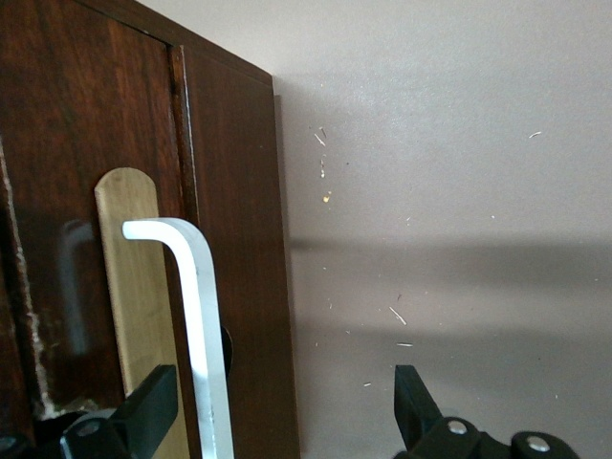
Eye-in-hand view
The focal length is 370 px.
Q1. What translation, sideways and vertical only, points the jaws at the handle at (198, 315)? Roughly is fine.
A1. Left by 3 cm and up by 3 cm

Q2. Estimate how far from the lens the handle at (198, 315) is. Roughly is fine.
A2. Roughly 14 cm

